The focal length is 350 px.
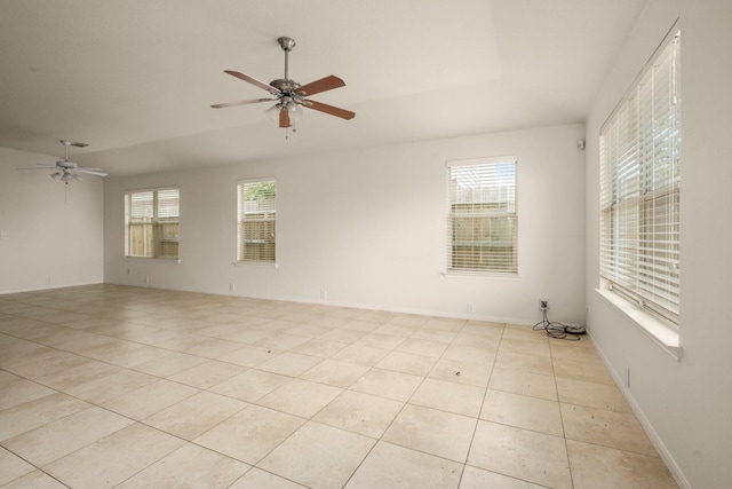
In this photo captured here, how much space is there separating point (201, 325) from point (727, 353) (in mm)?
4911

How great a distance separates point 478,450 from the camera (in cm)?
193

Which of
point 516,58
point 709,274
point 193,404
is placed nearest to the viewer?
point 709,274

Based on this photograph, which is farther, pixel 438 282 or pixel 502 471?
pixel 438 282

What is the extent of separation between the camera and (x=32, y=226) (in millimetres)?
7059

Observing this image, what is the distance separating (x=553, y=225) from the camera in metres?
4.45

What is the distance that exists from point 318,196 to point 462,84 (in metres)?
3.18

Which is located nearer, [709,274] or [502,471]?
[709,274]

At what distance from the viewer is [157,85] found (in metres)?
3.61

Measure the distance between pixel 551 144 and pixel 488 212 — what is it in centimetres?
114

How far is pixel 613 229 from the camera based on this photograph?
318 centimetres

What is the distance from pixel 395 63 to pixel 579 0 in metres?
1.44

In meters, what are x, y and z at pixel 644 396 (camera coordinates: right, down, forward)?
(1.74, 0.95, 2.16)

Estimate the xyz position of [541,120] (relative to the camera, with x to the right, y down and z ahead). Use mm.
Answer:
(2165, -1523, 4258)

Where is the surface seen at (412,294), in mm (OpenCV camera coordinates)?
(708, 769, 5273)

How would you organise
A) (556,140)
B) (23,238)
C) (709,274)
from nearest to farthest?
1. (709,274)
2. (556,140)
3. (23,238)

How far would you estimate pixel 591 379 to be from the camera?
2.88 metres

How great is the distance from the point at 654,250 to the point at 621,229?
2.90 feet

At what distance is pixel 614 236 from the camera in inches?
124

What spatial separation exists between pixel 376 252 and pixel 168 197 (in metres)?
5.22

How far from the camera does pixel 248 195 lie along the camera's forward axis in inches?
268

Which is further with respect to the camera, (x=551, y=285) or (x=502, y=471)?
(x=551, y=285)

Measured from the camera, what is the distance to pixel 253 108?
165 inches
